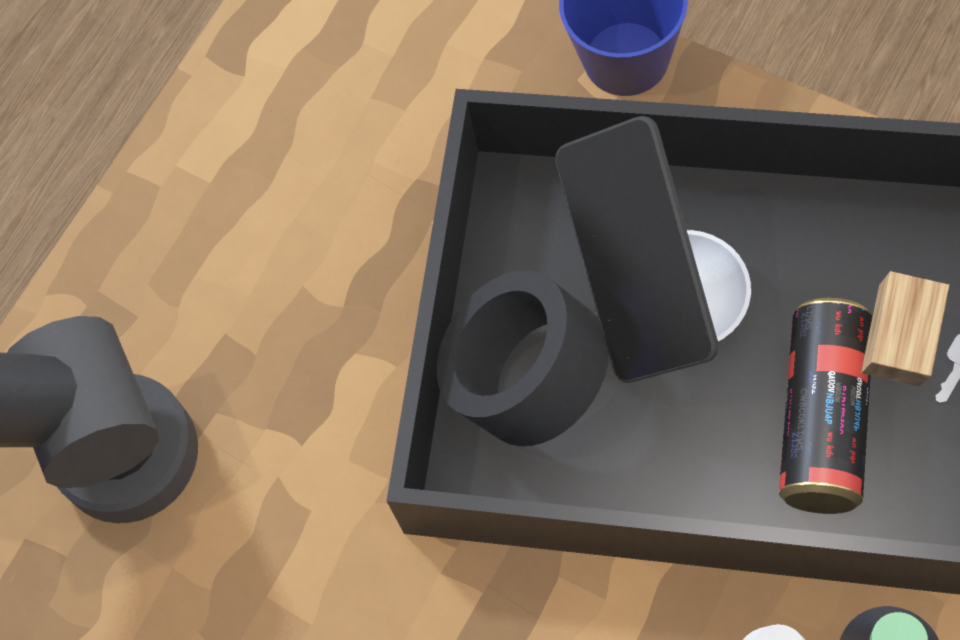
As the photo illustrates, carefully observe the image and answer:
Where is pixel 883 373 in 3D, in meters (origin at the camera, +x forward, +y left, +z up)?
(1.104, -0.257, -0.034)

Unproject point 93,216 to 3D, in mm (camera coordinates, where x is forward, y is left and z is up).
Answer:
(1281, 286, 77)

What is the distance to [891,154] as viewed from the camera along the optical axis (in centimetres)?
118.2

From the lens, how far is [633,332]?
43.87 inches

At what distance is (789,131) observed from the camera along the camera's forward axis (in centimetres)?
117.3

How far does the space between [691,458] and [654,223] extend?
167 mm

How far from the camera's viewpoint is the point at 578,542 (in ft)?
3.66

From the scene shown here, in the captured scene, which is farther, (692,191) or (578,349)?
(692,191)

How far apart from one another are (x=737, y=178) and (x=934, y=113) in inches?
43.72

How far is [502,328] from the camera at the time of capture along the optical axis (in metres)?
1.17

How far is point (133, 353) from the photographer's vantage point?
48.55 inches

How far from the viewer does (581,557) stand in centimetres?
114.0

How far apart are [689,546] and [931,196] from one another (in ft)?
1.04

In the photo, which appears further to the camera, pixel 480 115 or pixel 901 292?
pixel 480 115

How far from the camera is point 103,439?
106.9cm

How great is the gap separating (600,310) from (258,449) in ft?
0.85

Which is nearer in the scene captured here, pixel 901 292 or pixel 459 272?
pixel 901 292
